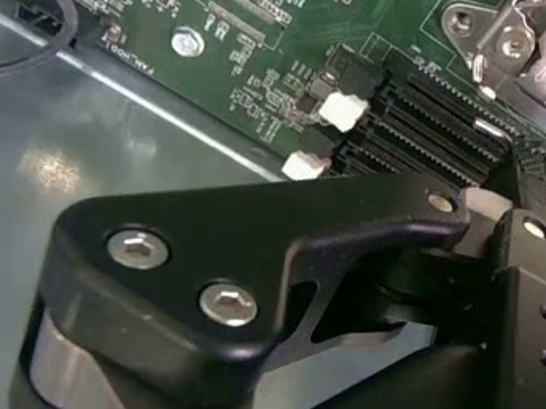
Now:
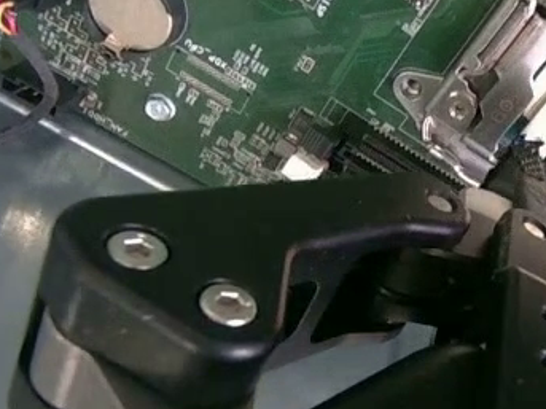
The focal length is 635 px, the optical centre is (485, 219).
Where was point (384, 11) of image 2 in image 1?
out of view
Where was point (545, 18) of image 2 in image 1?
out of view
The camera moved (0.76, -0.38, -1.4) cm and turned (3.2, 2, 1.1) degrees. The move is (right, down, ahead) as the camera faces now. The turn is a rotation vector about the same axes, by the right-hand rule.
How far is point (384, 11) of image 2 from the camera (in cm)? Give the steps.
Same point in image 1: out of view, so can't triangulate
Estimated depth ≈ 15.5 cm
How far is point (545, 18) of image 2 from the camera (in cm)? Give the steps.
Same point in image 1: out of view, so can't triangulate
Estimated depth ≈ 15.0 cm
